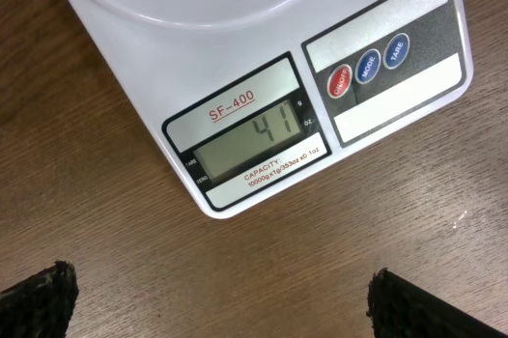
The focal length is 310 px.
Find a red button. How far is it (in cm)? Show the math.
Position in the image: (340, 78)
Opposite edges: (339, 66), (339, 97)
Span in the image = 97 - 66 = 31 px
True span ~ 1.4 cm
Depth = focal length * true span / span in the image = 310 * 1.4 / 31 = 14.0 cm
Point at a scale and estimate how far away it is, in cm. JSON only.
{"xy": [269, 83], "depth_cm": 14.5}
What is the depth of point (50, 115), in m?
0.165
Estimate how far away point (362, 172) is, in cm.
18.2
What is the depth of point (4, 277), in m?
0.191
